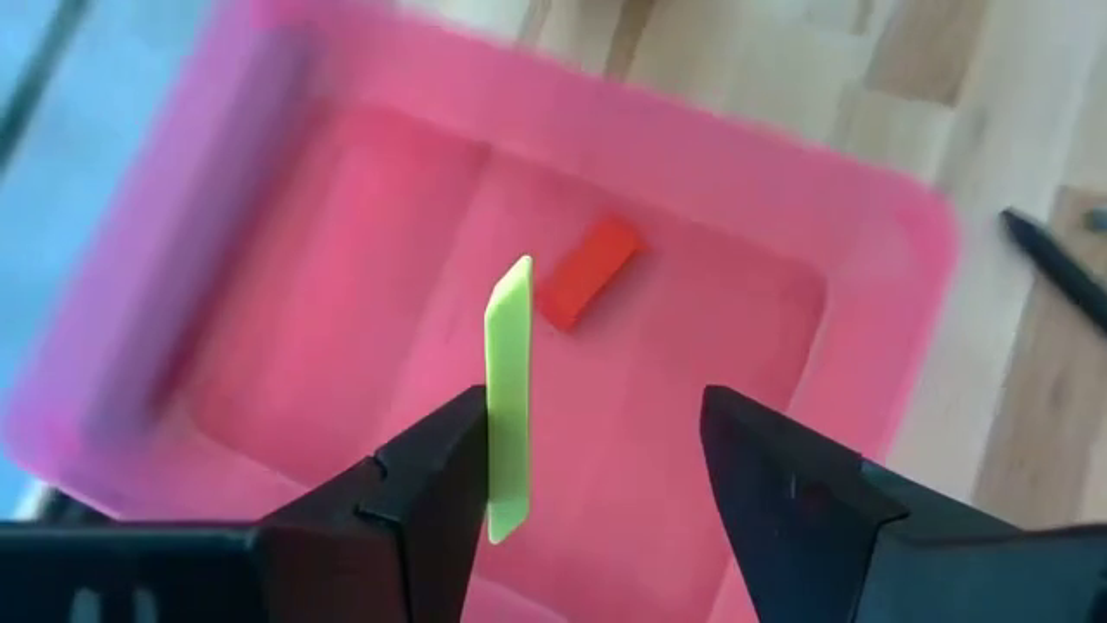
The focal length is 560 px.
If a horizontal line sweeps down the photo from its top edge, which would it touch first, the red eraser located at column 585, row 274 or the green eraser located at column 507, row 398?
the red eraser
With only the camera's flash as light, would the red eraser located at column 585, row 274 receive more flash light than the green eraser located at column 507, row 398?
no
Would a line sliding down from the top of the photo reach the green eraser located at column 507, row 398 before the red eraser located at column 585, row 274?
no
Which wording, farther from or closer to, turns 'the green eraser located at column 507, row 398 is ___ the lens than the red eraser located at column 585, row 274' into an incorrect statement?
farther from
